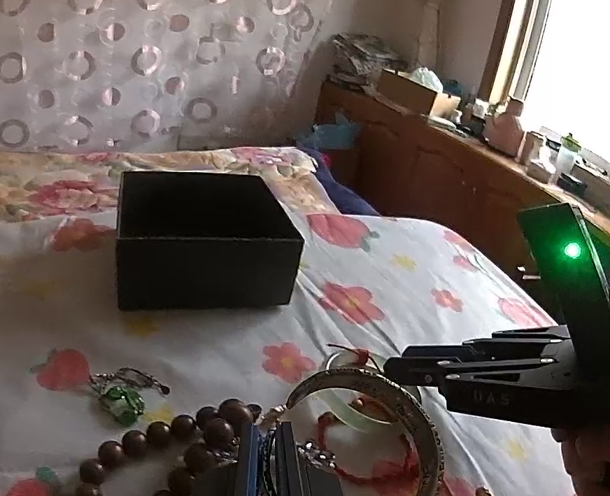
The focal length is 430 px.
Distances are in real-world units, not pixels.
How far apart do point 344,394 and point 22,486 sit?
7.44 inches

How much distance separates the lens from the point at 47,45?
152.4 centimetres

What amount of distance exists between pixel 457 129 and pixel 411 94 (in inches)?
9.95

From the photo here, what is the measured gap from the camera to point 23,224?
0.35m

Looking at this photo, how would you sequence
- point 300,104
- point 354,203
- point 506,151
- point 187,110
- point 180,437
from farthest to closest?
point 300,104
point 187,110
point 506,151
point 354,203
point 180,437

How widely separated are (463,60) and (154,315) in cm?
218.7

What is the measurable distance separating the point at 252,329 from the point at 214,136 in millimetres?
2025

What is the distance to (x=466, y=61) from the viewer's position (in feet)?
6.41

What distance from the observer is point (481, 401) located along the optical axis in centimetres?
18.5

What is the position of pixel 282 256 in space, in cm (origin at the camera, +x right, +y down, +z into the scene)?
(-1.6, 0.6, 29.7)

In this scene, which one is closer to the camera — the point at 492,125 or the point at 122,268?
the point at 122,268

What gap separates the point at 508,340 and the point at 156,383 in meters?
0.22

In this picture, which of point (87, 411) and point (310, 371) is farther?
point (310, 371)

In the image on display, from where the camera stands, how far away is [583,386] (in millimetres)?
156

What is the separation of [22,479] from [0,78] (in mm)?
2005

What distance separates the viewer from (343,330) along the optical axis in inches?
12.39

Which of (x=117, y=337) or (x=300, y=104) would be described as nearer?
(x=117, y=337)

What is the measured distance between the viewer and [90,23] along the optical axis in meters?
1.58

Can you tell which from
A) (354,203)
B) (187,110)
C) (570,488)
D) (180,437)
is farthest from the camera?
(187,110)

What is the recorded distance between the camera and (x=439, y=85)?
1.76 m

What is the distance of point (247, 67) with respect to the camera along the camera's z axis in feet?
6.69

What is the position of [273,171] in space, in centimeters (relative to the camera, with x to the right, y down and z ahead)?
(-9.6, -24.5, 136.1)

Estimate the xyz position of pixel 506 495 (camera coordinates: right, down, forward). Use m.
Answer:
(0.128, 0.142, 0.209)
